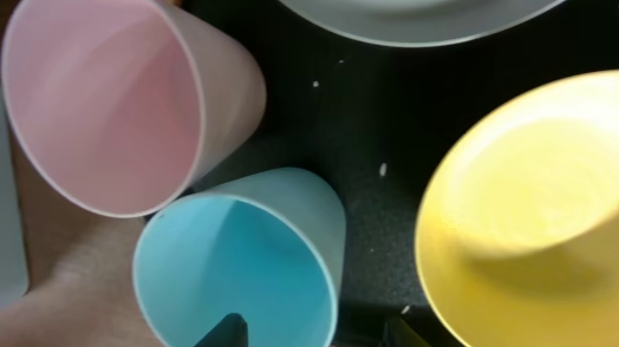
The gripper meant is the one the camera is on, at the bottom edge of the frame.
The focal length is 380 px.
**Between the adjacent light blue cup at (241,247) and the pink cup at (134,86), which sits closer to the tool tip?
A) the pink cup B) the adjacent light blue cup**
B

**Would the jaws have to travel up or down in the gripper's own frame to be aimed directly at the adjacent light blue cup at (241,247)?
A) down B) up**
A

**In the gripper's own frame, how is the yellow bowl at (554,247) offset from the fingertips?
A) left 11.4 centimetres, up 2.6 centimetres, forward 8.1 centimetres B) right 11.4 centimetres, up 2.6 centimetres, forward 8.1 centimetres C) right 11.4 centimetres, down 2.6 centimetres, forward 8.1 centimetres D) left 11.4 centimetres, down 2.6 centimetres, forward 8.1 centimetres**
C

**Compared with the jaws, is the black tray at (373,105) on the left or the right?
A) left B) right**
B

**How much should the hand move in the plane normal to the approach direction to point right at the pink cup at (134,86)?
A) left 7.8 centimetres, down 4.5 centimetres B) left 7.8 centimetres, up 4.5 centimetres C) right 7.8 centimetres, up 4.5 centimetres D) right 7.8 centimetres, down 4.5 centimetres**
B

